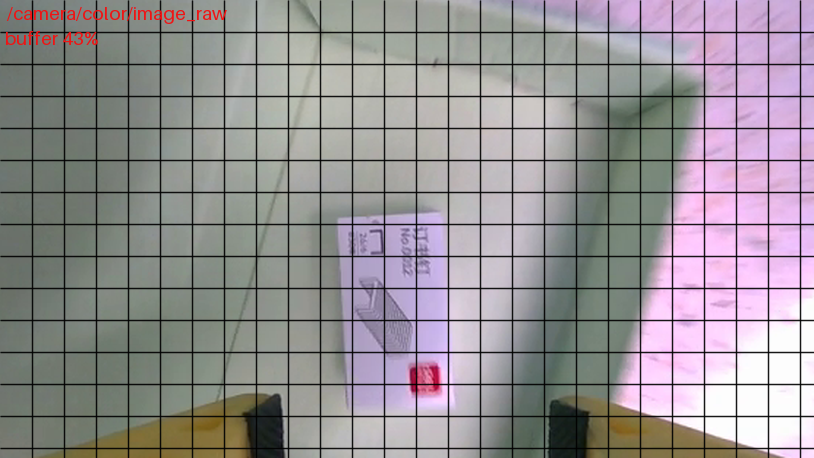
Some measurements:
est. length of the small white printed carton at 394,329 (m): 0.054
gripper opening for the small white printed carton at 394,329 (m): 0.029
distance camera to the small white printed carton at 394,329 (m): 0.160
